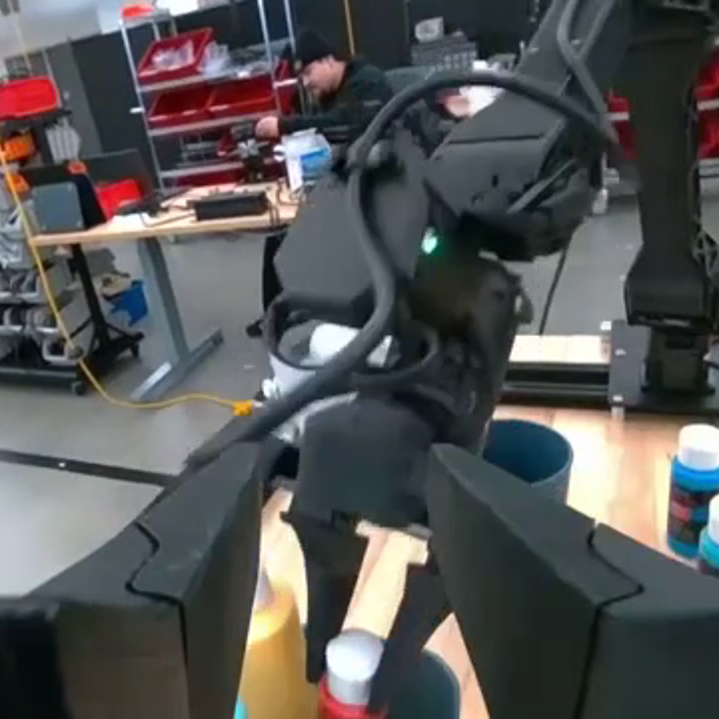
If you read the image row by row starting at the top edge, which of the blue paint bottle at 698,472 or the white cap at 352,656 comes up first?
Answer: The blue paint bottle
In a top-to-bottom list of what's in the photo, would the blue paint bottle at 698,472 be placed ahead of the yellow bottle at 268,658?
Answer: Yes
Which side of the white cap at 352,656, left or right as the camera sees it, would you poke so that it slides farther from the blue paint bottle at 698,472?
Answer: Right
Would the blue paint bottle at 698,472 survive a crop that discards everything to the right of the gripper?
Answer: No
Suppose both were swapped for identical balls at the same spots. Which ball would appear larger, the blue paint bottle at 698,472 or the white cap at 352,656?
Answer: The white cap
